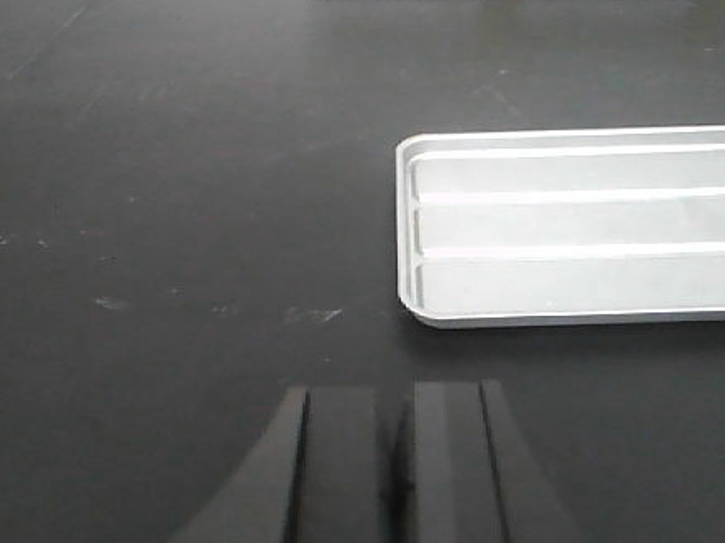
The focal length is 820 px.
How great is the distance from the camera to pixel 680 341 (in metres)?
0.32

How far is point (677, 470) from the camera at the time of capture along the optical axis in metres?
0.28

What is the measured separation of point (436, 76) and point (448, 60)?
2.5 centimetres

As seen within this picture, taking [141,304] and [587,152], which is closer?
[141,304]

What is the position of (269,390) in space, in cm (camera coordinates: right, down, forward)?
(-3.5, 4.5, 31.7)

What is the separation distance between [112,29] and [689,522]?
0.52 metres

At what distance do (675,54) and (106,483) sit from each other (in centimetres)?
43.8

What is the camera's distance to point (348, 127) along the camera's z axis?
47.4 centimetres

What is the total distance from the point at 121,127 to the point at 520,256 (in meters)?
0.26

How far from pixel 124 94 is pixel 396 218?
0.23m

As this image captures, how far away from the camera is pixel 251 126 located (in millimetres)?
480

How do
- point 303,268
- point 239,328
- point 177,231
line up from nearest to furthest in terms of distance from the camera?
point 239,328 → point 303,268 → point 177,231

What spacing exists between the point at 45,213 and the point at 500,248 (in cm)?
22.8

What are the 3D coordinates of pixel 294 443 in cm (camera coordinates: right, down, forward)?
(-0.8, 2.2, 10.4)

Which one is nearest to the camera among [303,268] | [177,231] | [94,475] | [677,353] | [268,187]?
[94,475]

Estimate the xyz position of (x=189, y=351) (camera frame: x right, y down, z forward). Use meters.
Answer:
(-0.069, 0.032, 0.334)

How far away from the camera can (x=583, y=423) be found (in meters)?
0.29

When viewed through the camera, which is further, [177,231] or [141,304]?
[177,231]

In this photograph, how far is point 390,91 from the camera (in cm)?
51.0

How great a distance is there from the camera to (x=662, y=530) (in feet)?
0.85

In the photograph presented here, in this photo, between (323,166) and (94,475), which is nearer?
(94,475)

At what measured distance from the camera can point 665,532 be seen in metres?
0.26

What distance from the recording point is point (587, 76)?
511 mm
